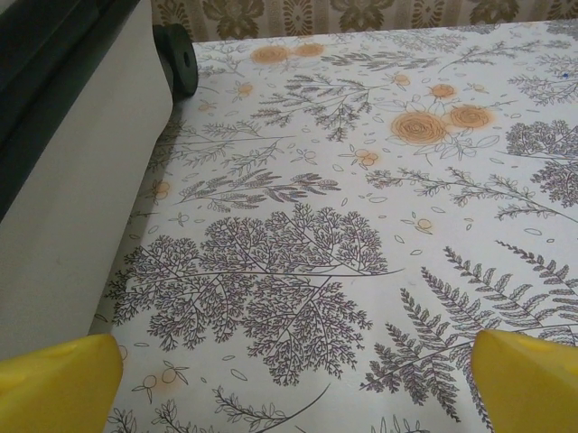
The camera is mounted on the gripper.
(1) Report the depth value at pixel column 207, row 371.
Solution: 164 mm, roughly.
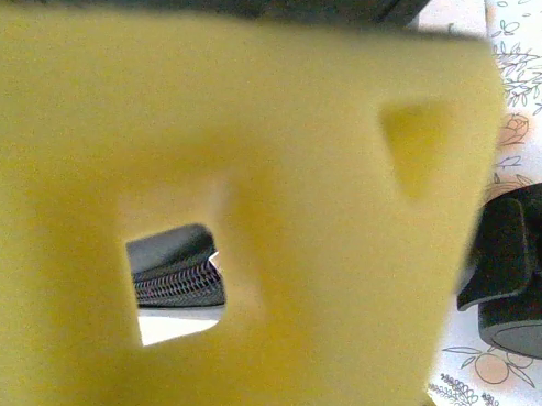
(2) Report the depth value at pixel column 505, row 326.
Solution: 123 mm, roughly.
